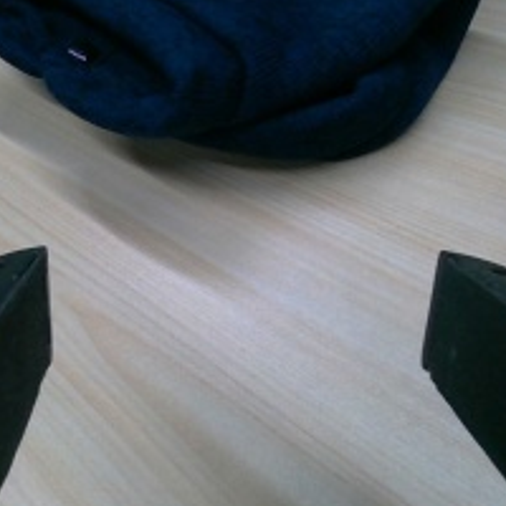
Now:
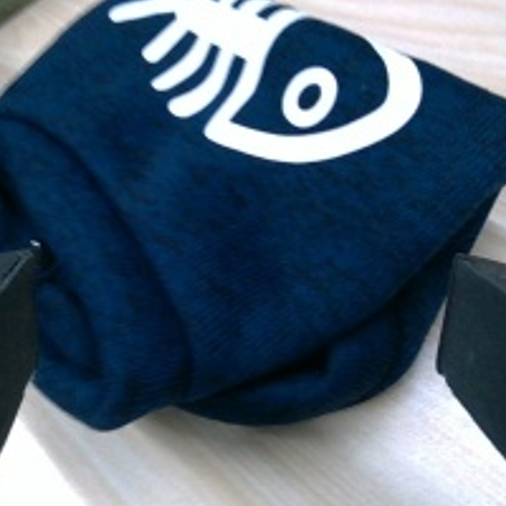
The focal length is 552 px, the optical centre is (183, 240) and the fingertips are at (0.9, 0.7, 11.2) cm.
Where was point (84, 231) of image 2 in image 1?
out of view
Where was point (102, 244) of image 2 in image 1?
[153, 4]
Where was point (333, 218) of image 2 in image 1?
out of view
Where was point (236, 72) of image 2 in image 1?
out of view
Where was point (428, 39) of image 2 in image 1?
out of view
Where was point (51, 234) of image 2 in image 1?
[103, 5]
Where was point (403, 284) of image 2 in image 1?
[416, 25]
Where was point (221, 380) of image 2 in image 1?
[269, 94]
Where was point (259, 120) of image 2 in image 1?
out of view
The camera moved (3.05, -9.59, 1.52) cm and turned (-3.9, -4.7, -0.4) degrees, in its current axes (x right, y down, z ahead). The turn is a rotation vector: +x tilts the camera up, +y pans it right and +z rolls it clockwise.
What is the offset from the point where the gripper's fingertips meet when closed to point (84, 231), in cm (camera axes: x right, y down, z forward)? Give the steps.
Match in image 1: out of view, so can't triangulate
Depth by eye ≈ 17.4 cm
Right of the camera = (x - centre x) * depth / focal length = (84 - 183) * 17.4 / 552 = -3.1 cm
Down from the camera = (y - centre y) * depth / focal length = (231 - 240) * 17.4 / 552 = -0.3 cm
From the fingertips = (right, down, depth) - fingertips = (-3.1, -0.3, 17.4) - (0.9, 0.7, 11.2) = (-4.0, -1.0, 6.2) cm
Would closing now pinch that exact spot? no
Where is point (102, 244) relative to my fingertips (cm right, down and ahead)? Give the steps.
Match in image 1: (153, 4)
Lens distortion: small
With the camera's turn undone = (153, 4) rotated by (3.9, 4.7, 0.4) degrees = (200, -42)
Parallax in y = -42 - 244 = -286 px
Pixels from centre = -42 - 240 = -282 px
Depth = (focal length * move down - pixels from centre * move ahead) / parallax = (552 * (-9.59) - (-282) * 1.52) / (-286) = (-5293.68 - (-428.64)) / (-286) = -4865.04 / (-286) = 17.0 cm
Right of the camera = (x - centre x) * depth / focal length = (102 - 183) * 17.0 / 552 = -2.5 cm
Down from the camera = (y - centre y) * depth / focal length = (244 - 240) * 17.0 / 552 = 0.1 cm
From the fingertips = (right, down, depth) - fingertips = (-2.5, 0.1, 17.0) - (0.9, 0.7, 11.2) = (-3.4, -0.6, 5.8) cm
Would closing now pinch that exact spot? no
